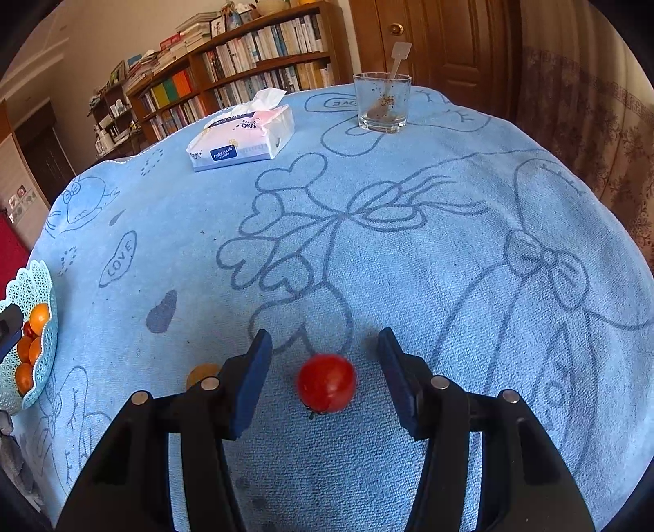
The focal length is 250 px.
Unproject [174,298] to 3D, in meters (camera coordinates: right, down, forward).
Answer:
(-0.114, 0.022, 0.166)

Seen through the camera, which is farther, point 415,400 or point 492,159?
point 492,159

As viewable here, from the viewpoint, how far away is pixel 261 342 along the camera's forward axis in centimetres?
10.6

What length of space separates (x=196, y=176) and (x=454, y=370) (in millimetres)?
337

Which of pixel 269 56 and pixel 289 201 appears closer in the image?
pixel 289 201

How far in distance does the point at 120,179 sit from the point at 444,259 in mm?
582

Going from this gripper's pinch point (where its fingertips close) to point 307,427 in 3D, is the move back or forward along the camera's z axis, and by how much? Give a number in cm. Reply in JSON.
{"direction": "back", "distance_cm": 2.6}

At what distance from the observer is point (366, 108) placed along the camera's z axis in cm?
26.8

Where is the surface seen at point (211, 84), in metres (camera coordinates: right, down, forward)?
(-0.653, -1.067, 1.048)

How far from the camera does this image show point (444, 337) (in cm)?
11.7

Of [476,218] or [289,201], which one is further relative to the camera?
[289,201]

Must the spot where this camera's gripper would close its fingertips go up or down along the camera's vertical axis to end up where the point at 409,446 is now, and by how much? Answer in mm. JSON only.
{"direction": "down", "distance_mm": 43}

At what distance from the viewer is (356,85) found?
0.25 meters

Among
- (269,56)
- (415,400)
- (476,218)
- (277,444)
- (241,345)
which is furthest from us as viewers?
(269,56)

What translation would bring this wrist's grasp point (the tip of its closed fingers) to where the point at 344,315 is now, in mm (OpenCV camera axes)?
(10, -11, 7)

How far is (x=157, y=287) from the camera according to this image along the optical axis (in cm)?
17.7

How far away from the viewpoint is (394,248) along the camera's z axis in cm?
16.1

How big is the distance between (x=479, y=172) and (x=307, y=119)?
26.4cm

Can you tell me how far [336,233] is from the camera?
17.6 centimetres

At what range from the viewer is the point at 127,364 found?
0.14m

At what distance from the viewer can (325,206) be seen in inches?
7.71

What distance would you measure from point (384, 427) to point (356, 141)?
271mm

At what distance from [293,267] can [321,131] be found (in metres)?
0.22

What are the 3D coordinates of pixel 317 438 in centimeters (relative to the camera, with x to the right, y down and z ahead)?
(-0.3, 7.9, 9.9)

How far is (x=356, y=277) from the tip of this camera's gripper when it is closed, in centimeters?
4.3

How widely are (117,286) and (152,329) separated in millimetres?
91

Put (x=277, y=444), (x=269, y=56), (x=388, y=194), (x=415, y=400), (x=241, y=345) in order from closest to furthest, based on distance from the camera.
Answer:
1. (x=415, y=400)
2. (x=277, y=444)
3. (x=241, y=345)
4. (x=388, y=194)
5. (x=269, y=56)
